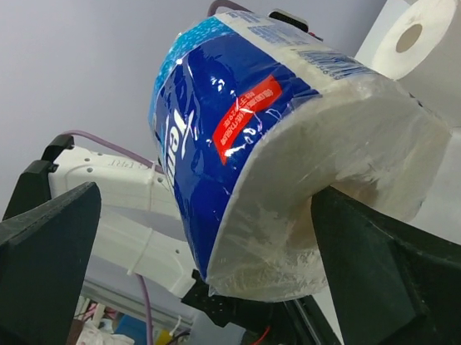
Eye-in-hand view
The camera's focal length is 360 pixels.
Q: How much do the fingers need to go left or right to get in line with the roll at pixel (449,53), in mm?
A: 230mm right
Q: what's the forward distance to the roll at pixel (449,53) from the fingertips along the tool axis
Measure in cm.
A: about 20.5cm
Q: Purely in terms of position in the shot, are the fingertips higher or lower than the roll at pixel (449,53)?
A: lower
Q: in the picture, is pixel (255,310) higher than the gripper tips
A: no
